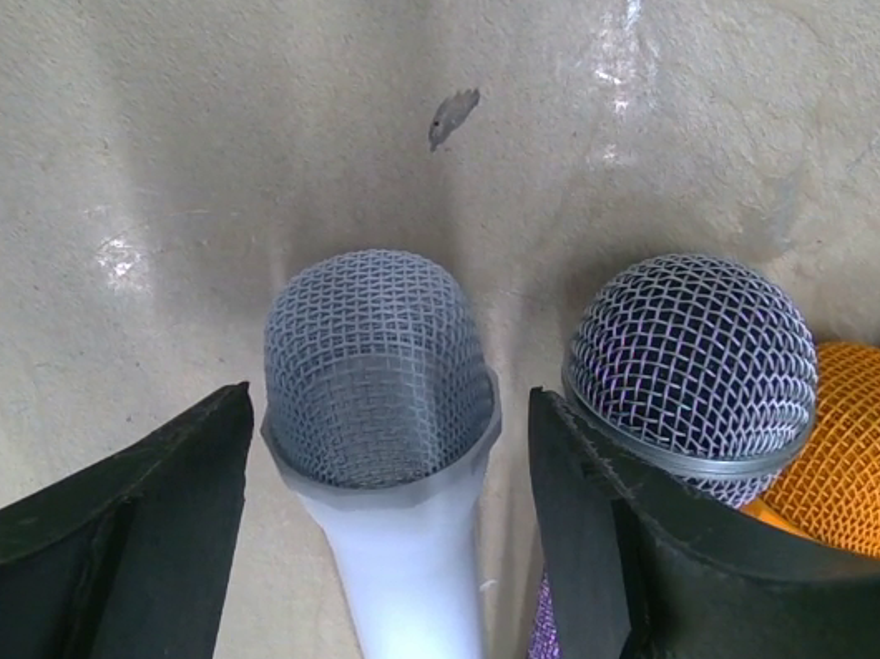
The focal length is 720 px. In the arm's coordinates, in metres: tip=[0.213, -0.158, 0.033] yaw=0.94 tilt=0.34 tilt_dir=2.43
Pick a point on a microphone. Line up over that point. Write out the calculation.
Microphone: at (379, 430)
Spot straight below the gripper: (389, 405)
Gap right in the image ≈ -0.002 m
Gap up in the image ≈ 0.007 m, ignoring height (the point only appears below the landing spot because of the viewpoint)
Image right, in the arm's axes = (cos(yaw), sin(yaw)) = (cos(0.94), sin(0.94)) = (0.590, 0.808)
Image up, in the arm's axes = (-sin(yaw), cos(yaw)) = (-0.808, 0.590)
Move = gap right × image right + gap up × image up = -0.002 × (0.590, 0.808) + 0.007 × (-0.808, 0.590) = (-0.007, 0.003) m
New position = tip + move = (0.213, -0.158) + (-0.007, 0.003) = (0.206, -0.155) m
Length of the move = √((-0.007)² + 0.003²) = 0.008 m
Already lined up (within 0.02 m)? 0.008 < 0.02, so yes
